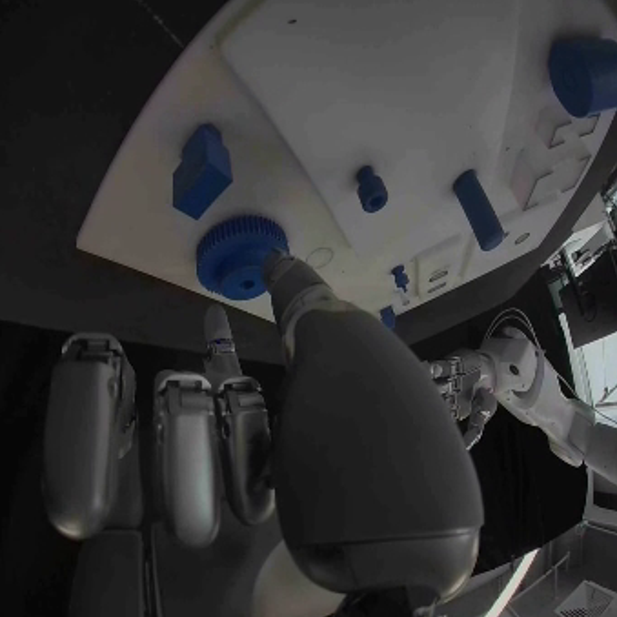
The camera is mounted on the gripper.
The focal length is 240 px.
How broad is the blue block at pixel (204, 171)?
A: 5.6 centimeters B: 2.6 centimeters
B

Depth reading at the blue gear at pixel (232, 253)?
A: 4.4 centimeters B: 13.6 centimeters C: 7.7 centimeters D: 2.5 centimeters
B

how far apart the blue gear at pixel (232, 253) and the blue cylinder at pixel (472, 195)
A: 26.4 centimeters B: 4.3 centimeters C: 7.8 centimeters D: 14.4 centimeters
D

